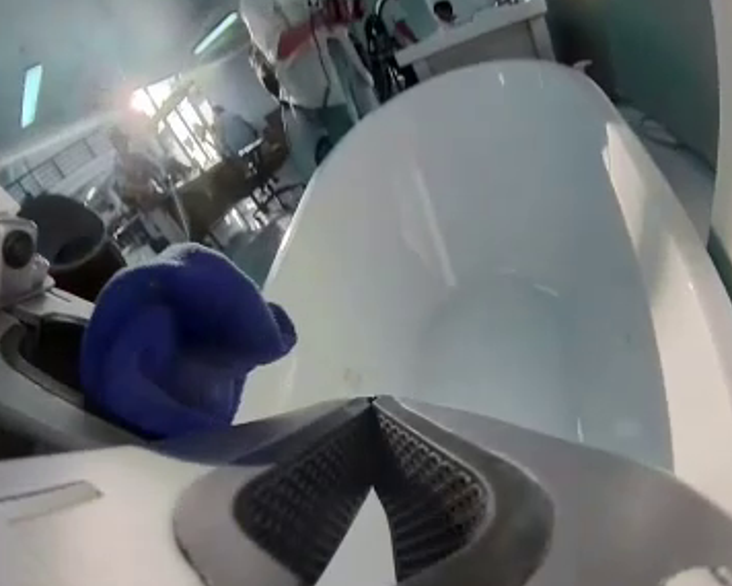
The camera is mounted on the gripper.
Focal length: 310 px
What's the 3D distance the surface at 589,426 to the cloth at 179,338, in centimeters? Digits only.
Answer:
67.1
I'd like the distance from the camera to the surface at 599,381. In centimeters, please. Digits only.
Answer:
53.5
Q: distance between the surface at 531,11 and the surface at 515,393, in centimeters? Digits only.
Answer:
103.8
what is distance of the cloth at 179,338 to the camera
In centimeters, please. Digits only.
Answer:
13.5
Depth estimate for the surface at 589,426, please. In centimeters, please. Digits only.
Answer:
50.2
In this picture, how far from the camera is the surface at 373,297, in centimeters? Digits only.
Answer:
72.5
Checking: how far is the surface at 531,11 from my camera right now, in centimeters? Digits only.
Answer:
60.8
